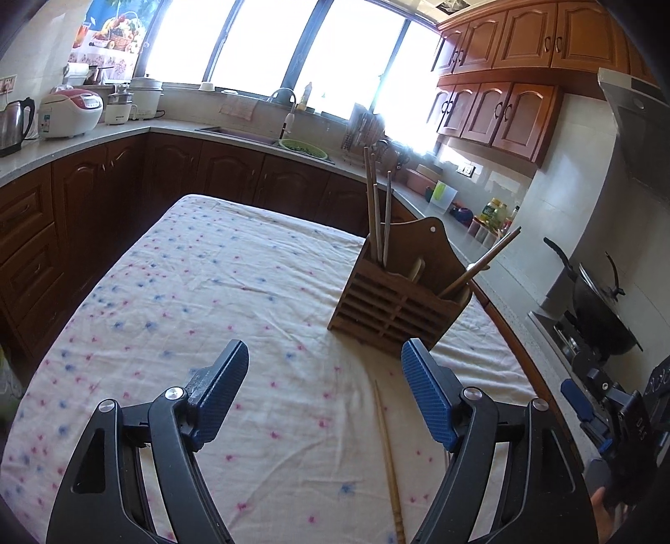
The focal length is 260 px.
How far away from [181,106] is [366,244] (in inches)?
75.24

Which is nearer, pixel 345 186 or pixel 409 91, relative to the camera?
pixel 345 186

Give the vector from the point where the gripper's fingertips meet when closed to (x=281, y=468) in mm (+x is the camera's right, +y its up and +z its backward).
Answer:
(-34, -128, -40)

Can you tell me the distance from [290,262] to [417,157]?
5.572ft

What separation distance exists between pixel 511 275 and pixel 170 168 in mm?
1675

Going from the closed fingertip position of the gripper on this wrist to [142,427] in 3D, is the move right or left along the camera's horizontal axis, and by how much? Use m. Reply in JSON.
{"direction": "left", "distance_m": 0.057}

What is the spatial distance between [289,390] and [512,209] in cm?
137.7

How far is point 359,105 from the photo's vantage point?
4.681ft

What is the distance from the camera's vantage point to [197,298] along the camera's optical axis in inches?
11.70

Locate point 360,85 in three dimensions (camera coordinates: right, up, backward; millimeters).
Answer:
(286, 1429, -1556)

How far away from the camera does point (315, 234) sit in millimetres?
563

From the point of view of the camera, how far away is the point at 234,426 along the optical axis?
0.190 metres

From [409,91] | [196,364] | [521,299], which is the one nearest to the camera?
[196,364]

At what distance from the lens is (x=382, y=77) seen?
1.514 meters

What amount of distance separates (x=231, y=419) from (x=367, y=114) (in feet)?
5.518

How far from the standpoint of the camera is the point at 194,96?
1.343m

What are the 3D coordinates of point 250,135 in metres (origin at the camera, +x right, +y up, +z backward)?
(-0.461, 0.890, -1.434)

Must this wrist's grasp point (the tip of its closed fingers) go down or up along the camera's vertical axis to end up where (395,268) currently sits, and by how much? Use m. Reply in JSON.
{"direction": "up", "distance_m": 0.044}

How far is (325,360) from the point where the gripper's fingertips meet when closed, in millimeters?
175

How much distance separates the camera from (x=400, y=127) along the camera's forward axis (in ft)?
5.713

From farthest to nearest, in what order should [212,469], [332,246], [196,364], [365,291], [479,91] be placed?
1. [479,91]
2. [332,246]
3. [365,291]
4. [196,364]
5. [212,469]

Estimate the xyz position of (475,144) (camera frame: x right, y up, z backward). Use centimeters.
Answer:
(87.1, 74.0, -114.7)

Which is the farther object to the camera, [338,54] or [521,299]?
[338,54]

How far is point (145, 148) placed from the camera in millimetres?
1024

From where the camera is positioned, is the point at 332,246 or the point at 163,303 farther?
the point at 332,246

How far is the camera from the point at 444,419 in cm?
6.9

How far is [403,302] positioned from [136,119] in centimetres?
179.8
